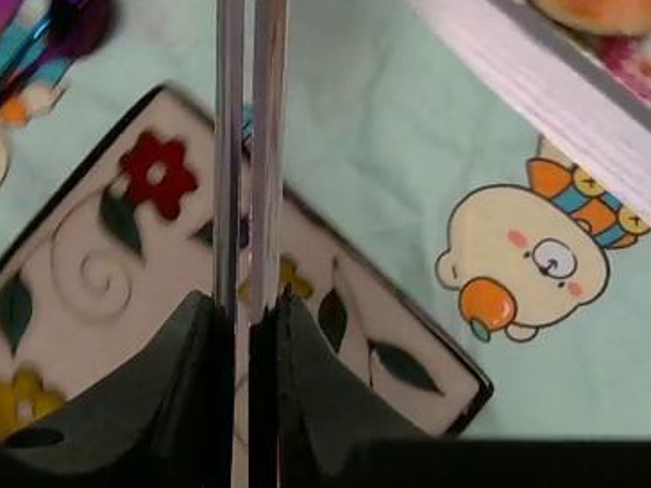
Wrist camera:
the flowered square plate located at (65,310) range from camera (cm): 34.6
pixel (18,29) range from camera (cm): 36.4
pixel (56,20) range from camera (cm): 34.6
